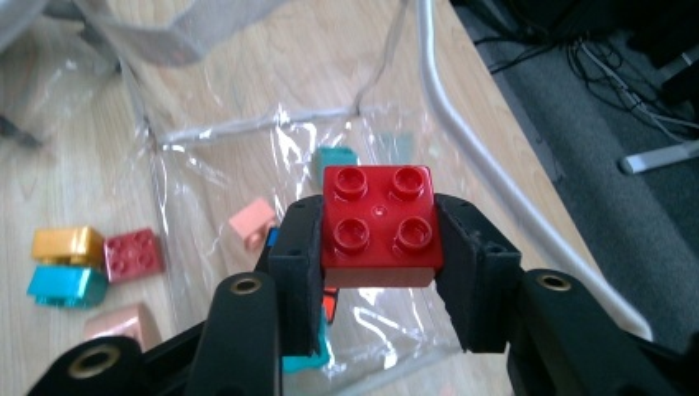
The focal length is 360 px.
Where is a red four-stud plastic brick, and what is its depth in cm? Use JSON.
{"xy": [379, 225], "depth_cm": 9.4}
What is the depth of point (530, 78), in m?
1.415
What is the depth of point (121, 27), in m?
0.143
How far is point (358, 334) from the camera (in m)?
0.287
